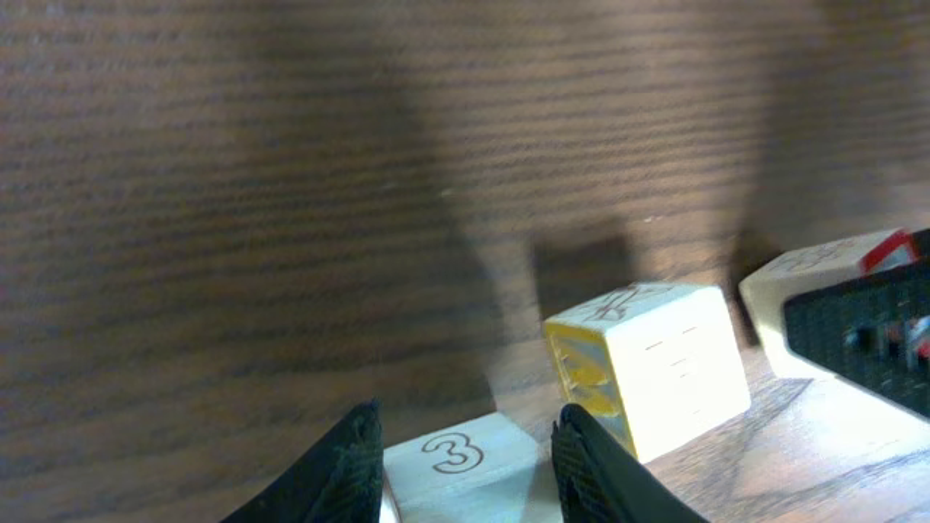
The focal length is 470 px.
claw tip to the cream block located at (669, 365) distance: 0.04 metres
